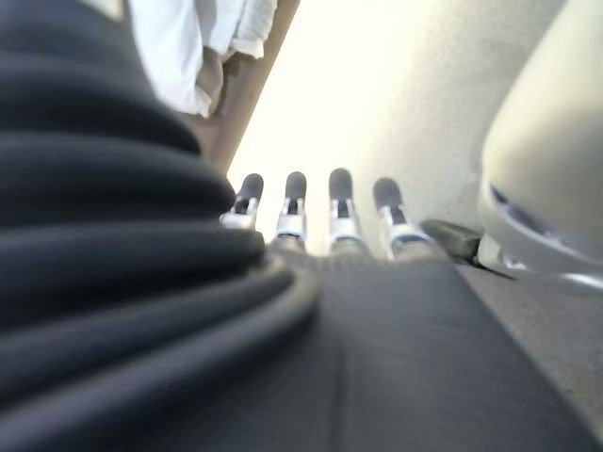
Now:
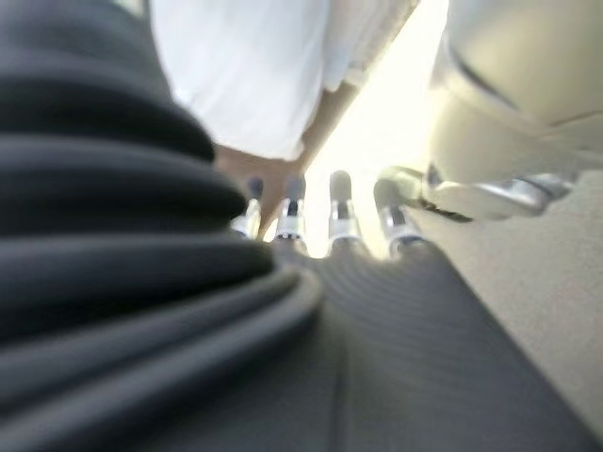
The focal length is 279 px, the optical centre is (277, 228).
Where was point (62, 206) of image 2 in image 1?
on the gripper
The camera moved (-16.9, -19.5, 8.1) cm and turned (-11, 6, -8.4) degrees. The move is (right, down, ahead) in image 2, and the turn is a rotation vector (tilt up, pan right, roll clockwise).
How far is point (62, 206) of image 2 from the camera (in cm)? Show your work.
Match in image 1: it moves with the camera, so can't triangulate
Depth by eye ≈ 5.4 cm
